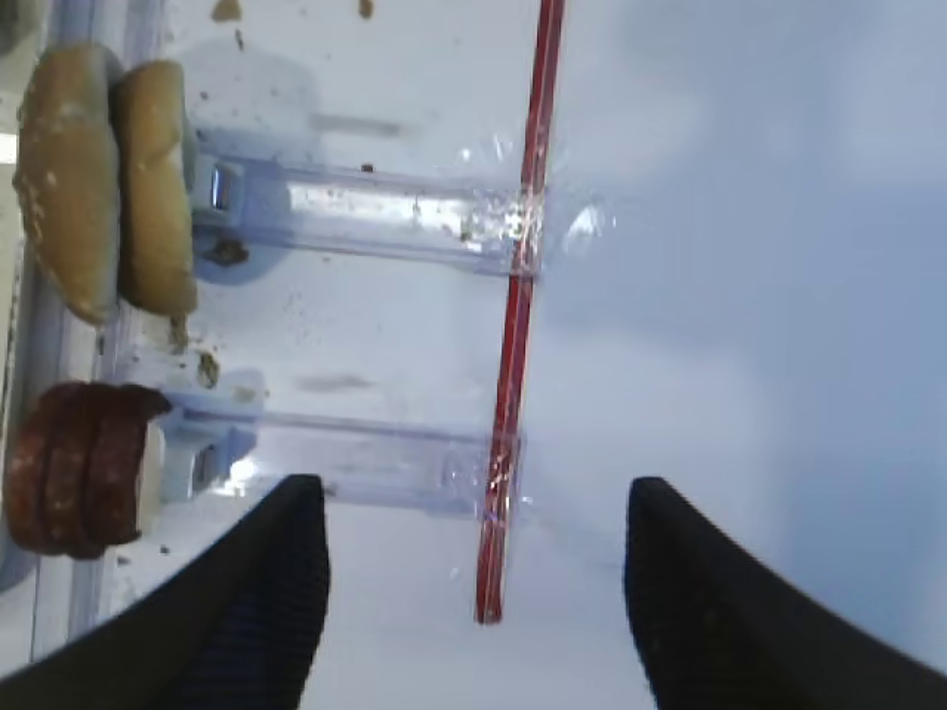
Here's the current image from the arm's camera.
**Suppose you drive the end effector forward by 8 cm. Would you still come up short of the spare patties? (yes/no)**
Yes

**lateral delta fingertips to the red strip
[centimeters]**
Right 1.7 cm

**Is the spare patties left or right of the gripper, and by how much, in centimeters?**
Left 13.4 cm

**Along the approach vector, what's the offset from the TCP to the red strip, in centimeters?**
18.9 cm

